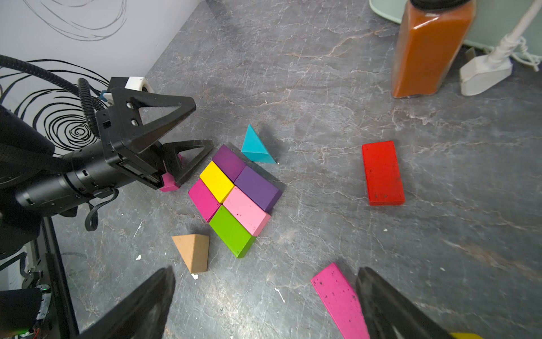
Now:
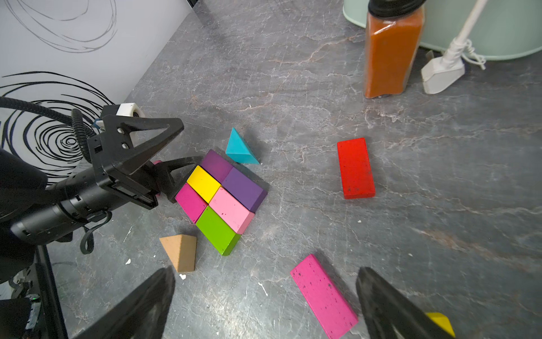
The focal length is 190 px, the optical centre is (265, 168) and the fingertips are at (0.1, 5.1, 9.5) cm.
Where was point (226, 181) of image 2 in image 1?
[239, 180]
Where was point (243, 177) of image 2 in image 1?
[257, 177]
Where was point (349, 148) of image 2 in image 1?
[375, 151]
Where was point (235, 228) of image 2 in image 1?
[250, 230]
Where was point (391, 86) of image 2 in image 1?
[424, 85]
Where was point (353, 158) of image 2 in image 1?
[380, 162]
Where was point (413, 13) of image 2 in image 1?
[463, 6]
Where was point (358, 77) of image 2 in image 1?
[384, 74]
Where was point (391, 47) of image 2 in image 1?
[431, 43]
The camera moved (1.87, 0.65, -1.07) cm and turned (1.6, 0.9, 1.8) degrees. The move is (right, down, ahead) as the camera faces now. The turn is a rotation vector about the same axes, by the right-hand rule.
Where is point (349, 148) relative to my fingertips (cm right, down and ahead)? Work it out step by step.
In image 1: (375, 151)
Lens distortion: small
Without the rotation = (375, 151) rotated by (-1.6, -0.9, -1.8) degrees = (370, 153)
Shift in x = 370 − 349 = 21 px
Pixels from centre = 370 − 265 = 105 px
Depth = (focal length × move right − pixels from centre × move ahead) / shift = (190 × 1.87 − 105 × (-1.07)) / 21 = (355.3 − (-112.35)) / 21 = 467.65 / 21 = 22.3 cm
Right of the camera = (x − centre x) × depth / focal length = (349 − 265) × 22.3 / 190 = 9.9 cm
Down from the camera = (y − centre y) × depth / focal length = (148 − 168) × 22.3 / 190 = -2.3 cm
From the fingertips = (right, down, depth) − fingertips = (9.9, -2.3, 22.3) − (0.1, 5.1, 9.5) = (9.8, -7.4, 12.8) cm
Between the fingers? no
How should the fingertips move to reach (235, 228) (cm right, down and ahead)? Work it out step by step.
In image 1: (250, 230)
Lens distortion: small
Without the rotation = (250, 230) rotated by (-1.6, -0.9, -1.8) degrees = (249, 237)
Shift in x = 249 − 235 = 14 px
Pixels from centre = 249 − 265 = -16 px
Depth = (focal length × move right − pixels from centre × move ahead) / shift = (190 × 1.87 − (-16) × (-1.07)) / 14 = (355.3 − 17.12) / 14 = 338.18 / 14 = 24.2 cm
Right of the camera ≈ -3.9 cm
Down from the camera ≈ 7.0 cm
From the fingertips = (right, down, depth) − fingertips = (-3.9, 7.0, 24.2) − (0.1, 5.1, 9.5) = (-4.0, 1.9, 14.7) cm
Between the fingers? no
